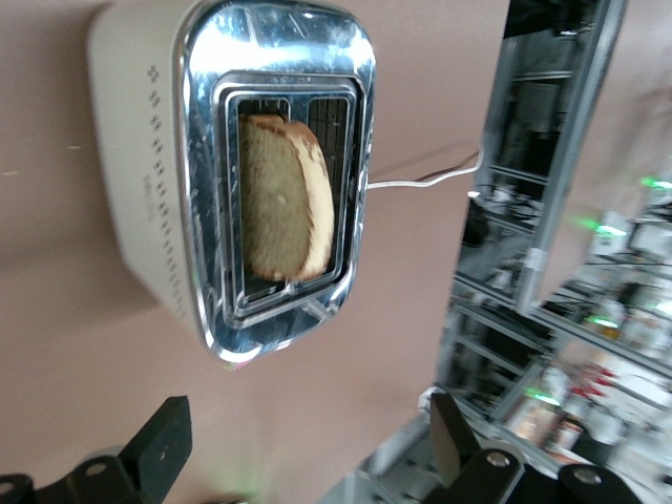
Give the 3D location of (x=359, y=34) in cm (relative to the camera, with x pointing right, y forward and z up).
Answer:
(1.4, 26.6, 14.5)

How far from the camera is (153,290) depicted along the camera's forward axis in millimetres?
329

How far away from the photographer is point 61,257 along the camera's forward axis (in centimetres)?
35.4

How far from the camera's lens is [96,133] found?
33.6 centimetres

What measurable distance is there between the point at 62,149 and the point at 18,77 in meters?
0.06

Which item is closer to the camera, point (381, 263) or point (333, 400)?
point (381, 263)

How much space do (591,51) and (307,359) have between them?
3.784ft

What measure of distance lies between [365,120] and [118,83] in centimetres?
17.2

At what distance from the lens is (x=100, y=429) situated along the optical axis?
17.41 inches

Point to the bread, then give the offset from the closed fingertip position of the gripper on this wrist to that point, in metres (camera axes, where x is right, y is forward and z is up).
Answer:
(284, 201), offset (-0.022, 0.078, 0.091)

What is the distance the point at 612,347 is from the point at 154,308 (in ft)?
5.04

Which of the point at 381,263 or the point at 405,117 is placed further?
the point at 381,263

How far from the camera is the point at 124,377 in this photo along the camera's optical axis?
0.44 metres

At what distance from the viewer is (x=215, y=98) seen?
21.5cm

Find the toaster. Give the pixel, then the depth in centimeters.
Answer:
(147, 201), 27.5 centimeters

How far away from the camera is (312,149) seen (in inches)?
9.14

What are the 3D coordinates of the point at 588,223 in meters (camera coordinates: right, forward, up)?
(1.015, 1.638, 0.124)

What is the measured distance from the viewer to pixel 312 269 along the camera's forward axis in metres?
0.25

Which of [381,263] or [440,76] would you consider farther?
[381,263]
